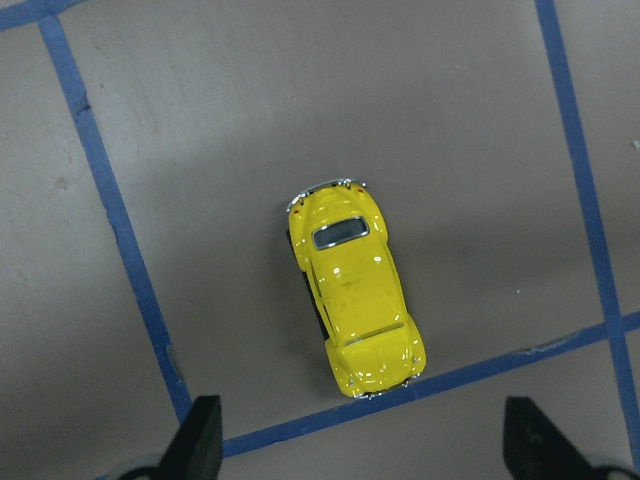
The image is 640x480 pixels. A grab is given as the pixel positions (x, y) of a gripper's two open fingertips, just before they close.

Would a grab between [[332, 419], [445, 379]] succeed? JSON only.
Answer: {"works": false, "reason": "misses"}

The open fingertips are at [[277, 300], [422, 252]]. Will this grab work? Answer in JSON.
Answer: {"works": true}

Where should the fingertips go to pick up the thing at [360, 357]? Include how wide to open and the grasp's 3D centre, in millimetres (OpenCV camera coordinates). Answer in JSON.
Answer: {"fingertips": [[294, 306], [412, 267]], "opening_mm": 64, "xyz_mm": [16, 23, 239]}

